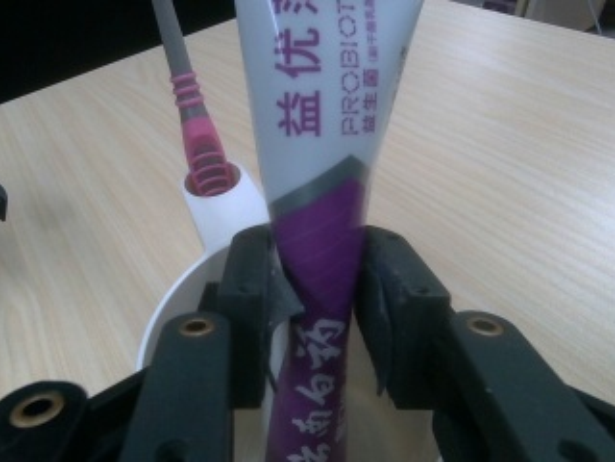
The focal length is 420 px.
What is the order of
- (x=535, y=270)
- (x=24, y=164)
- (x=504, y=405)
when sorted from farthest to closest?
(x=24, y=164), (x=535, y=270), (x=504, y=405)

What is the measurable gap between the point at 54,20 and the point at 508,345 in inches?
22.61

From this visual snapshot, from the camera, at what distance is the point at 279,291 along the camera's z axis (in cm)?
7.8

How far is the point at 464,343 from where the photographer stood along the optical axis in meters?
0.067

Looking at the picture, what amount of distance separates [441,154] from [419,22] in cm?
23.4

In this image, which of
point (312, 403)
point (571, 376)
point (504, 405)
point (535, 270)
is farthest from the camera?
point (535, 270)

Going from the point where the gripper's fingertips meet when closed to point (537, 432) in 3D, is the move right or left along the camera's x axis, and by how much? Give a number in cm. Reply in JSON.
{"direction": "right", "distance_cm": 2.7}

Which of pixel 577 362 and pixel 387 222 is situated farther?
pixel 387 222

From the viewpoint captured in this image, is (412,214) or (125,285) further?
(412,214)

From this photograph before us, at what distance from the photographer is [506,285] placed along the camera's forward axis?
22.2 cm

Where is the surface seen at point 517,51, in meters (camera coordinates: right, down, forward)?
(0.193, -0.165, 0.398)

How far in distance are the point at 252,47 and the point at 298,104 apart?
1.1cm

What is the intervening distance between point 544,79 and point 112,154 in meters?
0.360

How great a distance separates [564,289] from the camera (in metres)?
0.219

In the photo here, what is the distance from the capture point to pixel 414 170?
0.290 m

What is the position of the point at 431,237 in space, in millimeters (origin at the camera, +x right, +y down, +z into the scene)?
(71, 4, 247)

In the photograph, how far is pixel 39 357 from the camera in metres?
0.206

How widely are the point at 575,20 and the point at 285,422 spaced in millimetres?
2165

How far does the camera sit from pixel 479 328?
7.3cm

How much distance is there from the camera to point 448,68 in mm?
384

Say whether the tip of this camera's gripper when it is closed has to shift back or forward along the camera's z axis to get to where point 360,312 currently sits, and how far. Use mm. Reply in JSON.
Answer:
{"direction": "back", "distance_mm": 28}

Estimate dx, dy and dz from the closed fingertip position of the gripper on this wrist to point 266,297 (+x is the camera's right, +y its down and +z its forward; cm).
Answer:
(-0.7, 0.3, -3.9)

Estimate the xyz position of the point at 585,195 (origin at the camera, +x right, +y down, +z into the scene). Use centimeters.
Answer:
(16.7, -2.1, 26.5)

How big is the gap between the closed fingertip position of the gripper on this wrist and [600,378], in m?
0.155

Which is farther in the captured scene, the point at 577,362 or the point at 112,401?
the point at 577,362

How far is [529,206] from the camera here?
0.260 metres

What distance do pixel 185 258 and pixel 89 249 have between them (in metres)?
0.067
